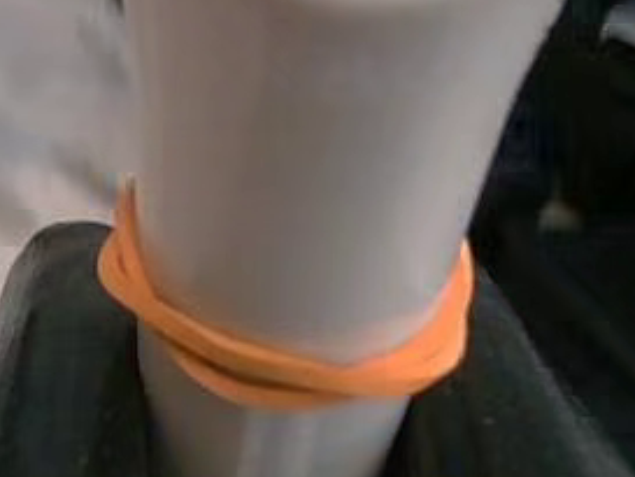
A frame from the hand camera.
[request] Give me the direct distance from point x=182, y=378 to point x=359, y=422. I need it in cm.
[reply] 1.3 cm
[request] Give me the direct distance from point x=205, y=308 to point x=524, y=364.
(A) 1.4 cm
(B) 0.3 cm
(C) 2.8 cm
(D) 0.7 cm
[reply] C
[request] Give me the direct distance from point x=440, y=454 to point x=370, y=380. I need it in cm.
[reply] 1.1 cm
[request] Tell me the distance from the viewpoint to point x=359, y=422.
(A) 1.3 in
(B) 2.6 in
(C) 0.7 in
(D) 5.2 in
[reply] B
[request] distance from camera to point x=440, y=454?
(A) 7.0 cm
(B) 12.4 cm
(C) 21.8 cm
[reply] A
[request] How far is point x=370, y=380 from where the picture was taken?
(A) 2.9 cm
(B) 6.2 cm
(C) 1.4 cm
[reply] B
